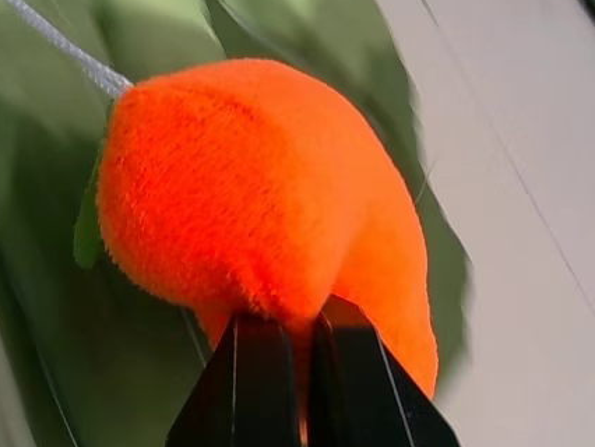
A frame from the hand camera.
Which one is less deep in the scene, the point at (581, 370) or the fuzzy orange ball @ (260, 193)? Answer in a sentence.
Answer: When the point at (581, 370) and the fuzzy orange ball @ (260, 193) are compared by distance to the camera, the closer is the fuzzy orange ball @ (260, 193).
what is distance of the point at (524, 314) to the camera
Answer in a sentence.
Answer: The distance from the camera to the point at (524, 314) comes out to 24.2 cm.
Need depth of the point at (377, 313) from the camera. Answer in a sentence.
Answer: In camera coordinates, the point at (377, 313) has a depth of 10.4 cm.
